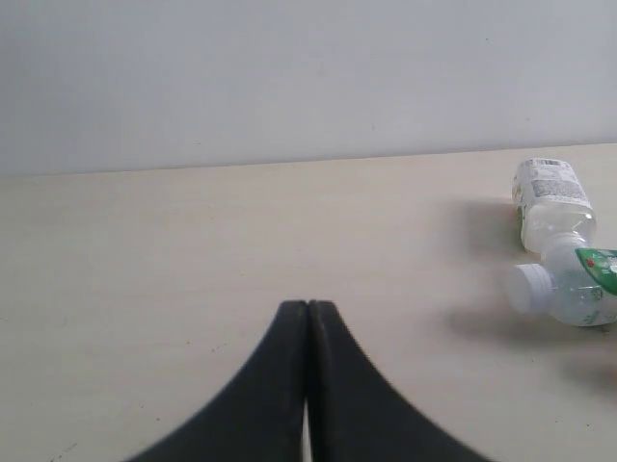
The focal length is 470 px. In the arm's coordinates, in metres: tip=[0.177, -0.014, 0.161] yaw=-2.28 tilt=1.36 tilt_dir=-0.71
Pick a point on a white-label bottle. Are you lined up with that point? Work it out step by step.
White-label bottle: at (550, 191)
Where the gripper would land if lowered straight down: below the image
Gap right in the image: about 0.246 m
Gap up in the image: about 0.335 m
Image right, in the arm's axes = (cos(yaw), sin(yaw)) = (cos(-2.28), sin(-2.28)) = (-0.651, -0.759)
Image up, in the arm's axes = (-sin(yaw), cos(yaw)) = (0.759, -0.651)
Move = gap right * image right + gap up * image up = 0.246 * (-0.651, -0.759) + 0.335 * (0.759, -0.651) = (0.094, -0.405) m
Target = tip + move = (0.177, -0.014) + (0.094, -0.405) = (0.271, -0.419) m
Distance to move = sqrt(0.094^2 + (-0.405)^2) = 0.416 m
Lined up (within 0.02 m)? 0.416 >= 0.02, so no
